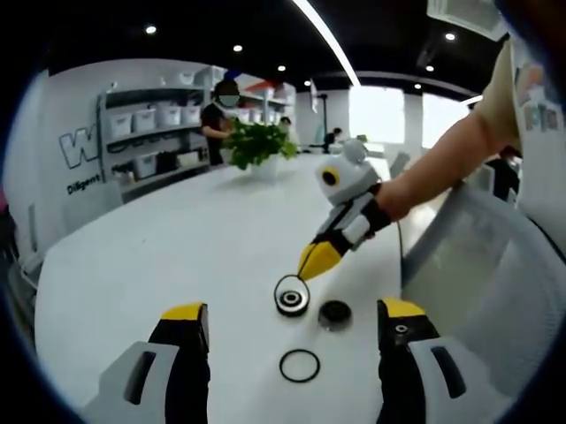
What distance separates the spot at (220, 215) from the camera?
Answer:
approximately 54.0 cm
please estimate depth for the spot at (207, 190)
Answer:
approximately 80.7 cm
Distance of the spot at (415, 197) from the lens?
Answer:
approximately 24.0 cm
